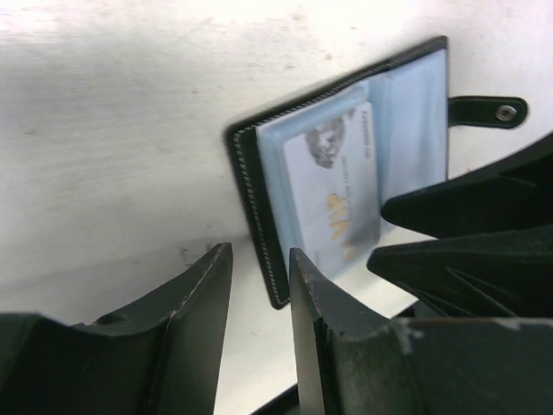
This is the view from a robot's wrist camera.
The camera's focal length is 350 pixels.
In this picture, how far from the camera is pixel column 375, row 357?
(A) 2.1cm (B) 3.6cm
B
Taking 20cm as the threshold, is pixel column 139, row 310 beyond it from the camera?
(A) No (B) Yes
A
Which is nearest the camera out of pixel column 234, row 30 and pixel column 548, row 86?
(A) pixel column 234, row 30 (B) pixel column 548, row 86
A
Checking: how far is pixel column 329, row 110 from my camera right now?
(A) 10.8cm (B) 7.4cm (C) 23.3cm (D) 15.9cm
D
